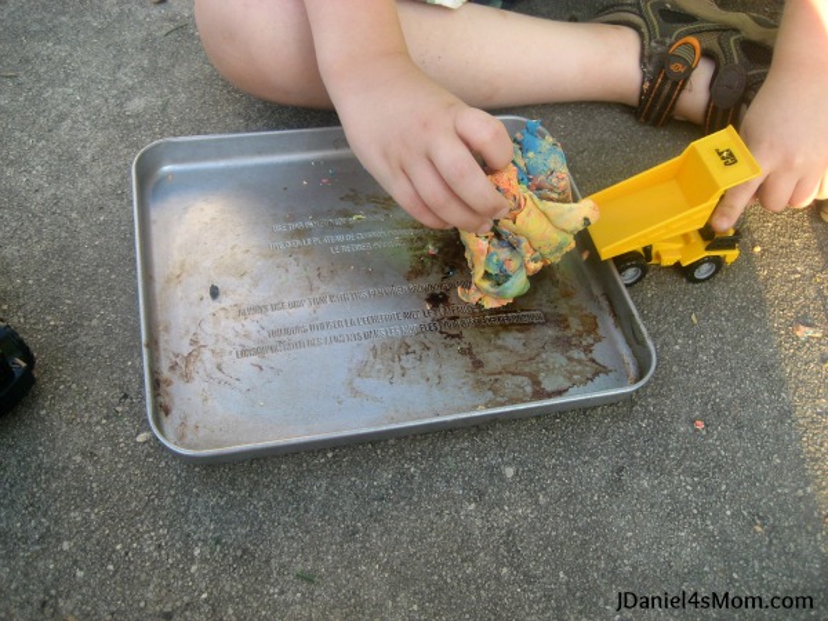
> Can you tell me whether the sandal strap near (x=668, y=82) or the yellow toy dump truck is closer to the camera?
the yellow toy dump truck
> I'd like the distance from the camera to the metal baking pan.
19.6 in
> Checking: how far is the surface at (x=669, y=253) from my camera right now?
20.4 in
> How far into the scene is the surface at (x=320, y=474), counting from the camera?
18.6 in
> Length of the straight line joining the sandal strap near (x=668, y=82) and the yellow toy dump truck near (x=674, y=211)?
5.1 in
